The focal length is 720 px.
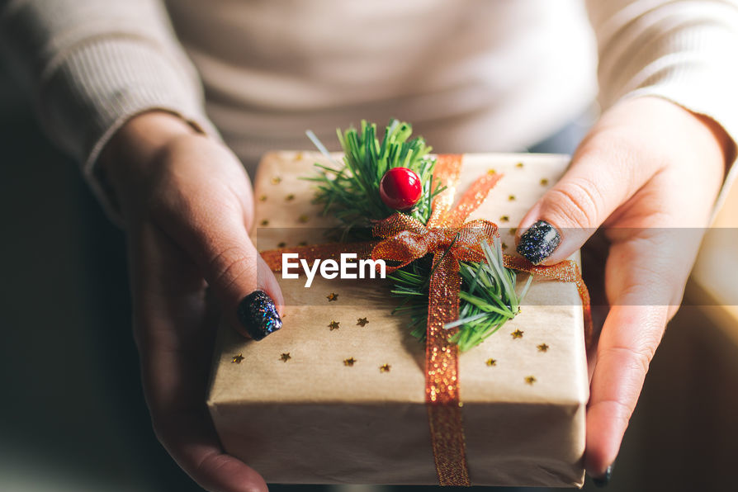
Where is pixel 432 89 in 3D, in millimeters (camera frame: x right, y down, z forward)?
(62, -149, 689)

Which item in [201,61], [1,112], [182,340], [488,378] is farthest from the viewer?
[1,112]

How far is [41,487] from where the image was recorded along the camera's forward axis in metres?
1.35

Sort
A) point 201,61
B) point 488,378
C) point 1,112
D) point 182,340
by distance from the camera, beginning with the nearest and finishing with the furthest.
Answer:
point 488,378, point 182,340, point 201,61, point 1,112

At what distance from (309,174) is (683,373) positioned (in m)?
0.73

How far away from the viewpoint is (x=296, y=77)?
26.7 inches

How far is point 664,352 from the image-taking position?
63 cm

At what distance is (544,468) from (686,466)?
0.79 m

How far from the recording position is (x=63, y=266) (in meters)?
1.81

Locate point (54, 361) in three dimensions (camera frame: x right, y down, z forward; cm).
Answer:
(-67, 25, 158)

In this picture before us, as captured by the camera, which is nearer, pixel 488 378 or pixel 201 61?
pixel 488 378

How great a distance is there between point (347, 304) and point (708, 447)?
2.60 ft

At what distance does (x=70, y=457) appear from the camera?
1.40 metres

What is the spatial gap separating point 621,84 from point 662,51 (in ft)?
0.15

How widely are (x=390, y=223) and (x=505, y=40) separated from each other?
0.32 meters

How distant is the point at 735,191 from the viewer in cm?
102

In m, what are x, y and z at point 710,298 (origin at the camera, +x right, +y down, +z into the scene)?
(0.50, 0.08, 1.03)

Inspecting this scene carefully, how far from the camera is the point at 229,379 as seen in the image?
444mm

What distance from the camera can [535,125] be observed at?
0.73m

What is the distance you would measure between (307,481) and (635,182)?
0.30 m

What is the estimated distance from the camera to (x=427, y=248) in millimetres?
459

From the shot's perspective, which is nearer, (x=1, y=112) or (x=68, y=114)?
(x=68, y=114)

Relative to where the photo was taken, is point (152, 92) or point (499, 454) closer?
point (499, 454)
